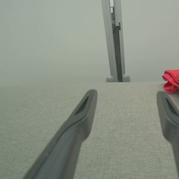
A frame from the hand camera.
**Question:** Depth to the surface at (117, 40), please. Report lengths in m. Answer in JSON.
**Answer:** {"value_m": 0.735}

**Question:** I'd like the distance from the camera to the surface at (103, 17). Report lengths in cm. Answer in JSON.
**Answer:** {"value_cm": 68.7}

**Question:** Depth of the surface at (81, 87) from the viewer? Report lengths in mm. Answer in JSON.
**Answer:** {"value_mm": 478}

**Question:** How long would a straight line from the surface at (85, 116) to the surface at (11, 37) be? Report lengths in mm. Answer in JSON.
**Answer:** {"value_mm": 892}

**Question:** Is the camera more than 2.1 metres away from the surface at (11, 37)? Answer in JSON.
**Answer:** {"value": false}

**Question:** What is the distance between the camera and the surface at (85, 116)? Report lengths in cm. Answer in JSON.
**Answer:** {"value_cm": 8.7}

